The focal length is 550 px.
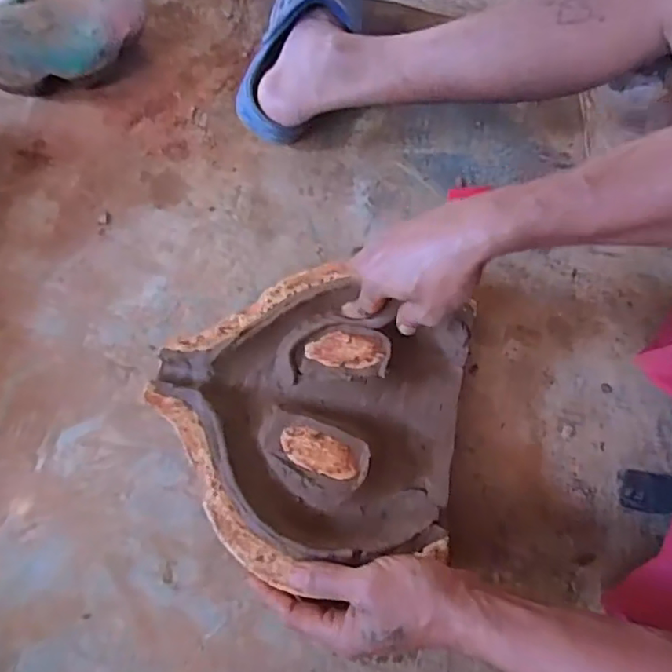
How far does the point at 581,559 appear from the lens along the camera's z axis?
1.498 feet

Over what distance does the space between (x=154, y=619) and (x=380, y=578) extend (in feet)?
0.640

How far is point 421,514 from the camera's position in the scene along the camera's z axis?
1.407 feet

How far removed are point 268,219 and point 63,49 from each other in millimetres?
281

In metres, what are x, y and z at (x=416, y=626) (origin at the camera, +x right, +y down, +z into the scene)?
(0.054, 0.187, 0.359)

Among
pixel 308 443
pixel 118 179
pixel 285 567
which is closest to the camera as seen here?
pixel 285 567

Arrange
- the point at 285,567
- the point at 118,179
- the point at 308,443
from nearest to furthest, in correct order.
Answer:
the point at 285,567 < the point at 308,443 < the point at 118,179

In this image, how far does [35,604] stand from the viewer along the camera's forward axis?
454mm

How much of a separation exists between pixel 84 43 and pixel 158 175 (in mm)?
158

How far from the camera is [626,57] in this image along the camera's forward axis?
0.480 meters

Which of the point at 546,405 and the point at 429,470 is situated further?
the point at 546,405

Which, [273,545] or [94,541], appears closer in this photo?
[273,545]

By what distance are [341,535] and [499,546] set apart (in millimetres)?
143

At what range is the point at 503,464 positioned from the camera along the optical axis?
0.489 metres

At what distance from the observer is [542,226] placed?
1.112ft

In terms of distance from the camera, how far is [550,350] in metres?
0.535

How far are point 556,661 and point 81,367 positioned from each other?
17.86 inches

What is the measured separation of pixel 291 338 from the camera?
0.487m

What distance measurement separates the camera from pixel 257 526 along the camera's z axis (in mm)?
421

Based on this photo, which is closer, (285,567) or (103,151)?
(285,567)

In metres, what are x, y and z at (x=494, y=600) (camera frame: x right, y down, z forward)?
(0.104, 0.171, 0.356)

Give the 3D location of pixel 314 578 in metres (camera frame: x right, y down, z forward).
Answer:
(-0.013, 0.168, 0.392)

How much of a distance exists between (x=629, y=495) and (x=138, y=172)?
0.599 meters
